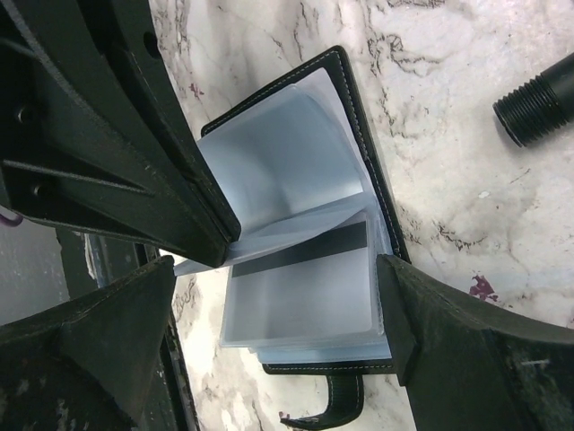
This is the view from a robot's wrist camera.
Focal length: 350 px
How should the gripper move sideways to get away from the black card holder located at (343, 374): to the left or to the right? Answer: left
i need to know: does the black threaded bolt located at (539, 107) go farther from the camera or closer to the camera when it's moved to the black card holder located at (343, 374)? Answer: farther
I need the black threaded bolt located at (539, 107) at the black card holder located at (343, 374). Do I move it left or right in the picture? Answer: left
vertically in the picture, does the black card holder located at (343, 374) go down or up to reach the black threaded bolt located at (539, 107)? Answer: up
